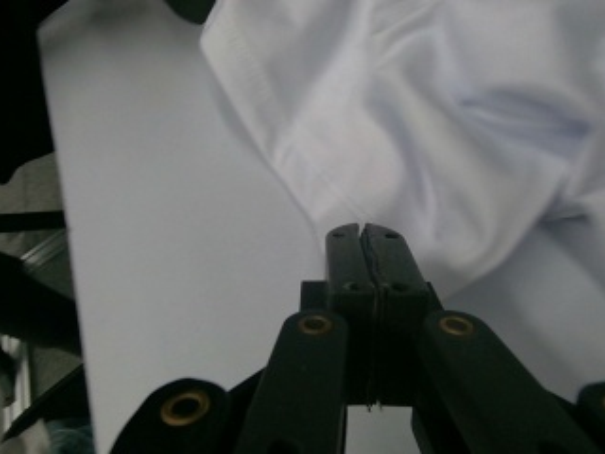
How far does the spot at (535, 209) lie from the point of view of this shot? No need to be exact. Tell me briefly.
Answer: The depth at the spot at (535, 209) is 12 centimetres.
How far does the spot at (314, 207) lie from the point of view of this shot? No need to be exact. Tell me briefly.
Answer: The depth at the spot at (314, 207) is 14 centimetres.
How far does the shorts at (486, 142) lie from the point of view of this shot? No need to be exact. Tell me briefly.
Answer: The depth at the shorts at (486, 142) is 11 centimetres.
